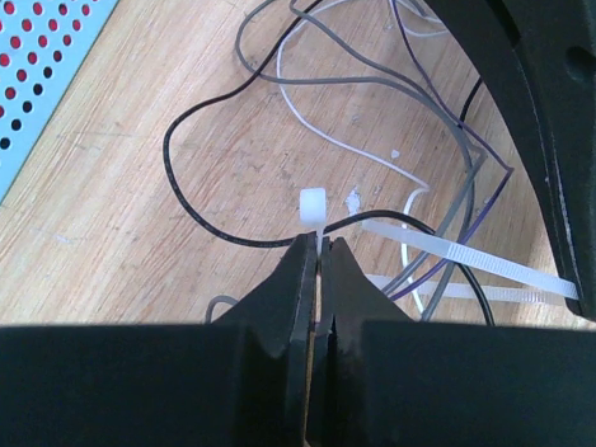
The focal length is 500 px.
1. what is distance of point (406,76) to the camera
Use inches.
Point (406,76) sits about 11.1 in away.
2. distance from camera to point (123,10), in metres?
About 0.396 m.
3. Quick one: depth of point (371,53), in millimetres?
Roughly 296 mm from the viewpoint.
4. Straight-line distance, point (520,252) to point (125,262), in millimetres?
Around 213 mm.
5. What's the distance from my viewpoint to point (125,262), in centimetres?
Estimated at 29.2 cm.
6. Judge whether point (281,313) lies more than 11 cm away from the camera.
no
